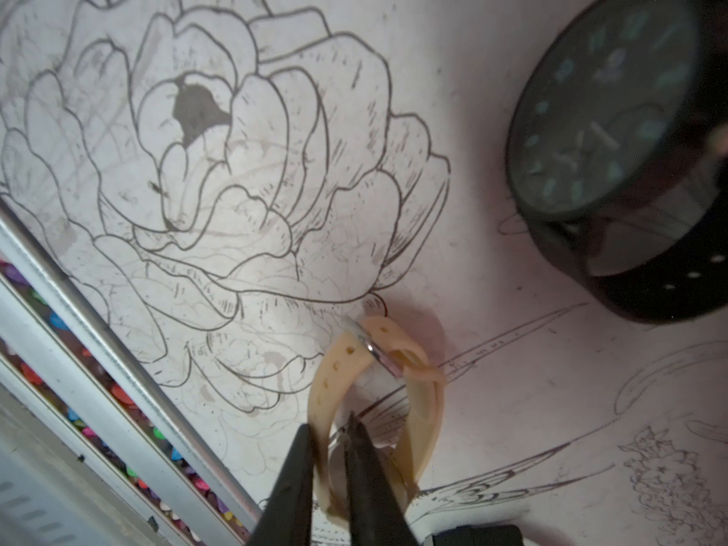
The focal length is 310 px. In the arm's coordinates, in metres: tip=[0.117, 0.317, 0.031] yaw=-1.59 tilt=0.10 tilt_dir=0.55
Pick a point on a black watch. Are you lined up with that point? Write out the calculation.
Black watch: pixel (642, 135)
Going straight down, the gripper lands at: (331, 442)
Offset right in the picture ≈ 0.048 m
Offset up in the picture ≈ 0.082 m
Picture right, in the arm's axes = (cos(yaw), sin(yaw)) = (cos(-1.59), sin(-1.59)) = (-0.019, -1.000)
Picture up, in the arm's axes = (-sin(yaw), cos(yaw)) = (1.000, -0.019)
Move = offset right × picture right + offset up × picture up = 0.048 × (-0.019, -1.000) + 0.082 × (1.000, -0.019) = (0.081, -0.050) m
New position = tip + move = (0.117, 0.317) + (0.081, -0.050) = (0.198, 0.267) m
Length of the move = √(0.081² + (-0.050)²) = 0.095 m
Lined up (within 0.02 m)? 0.095 ≥ 0.02, so no
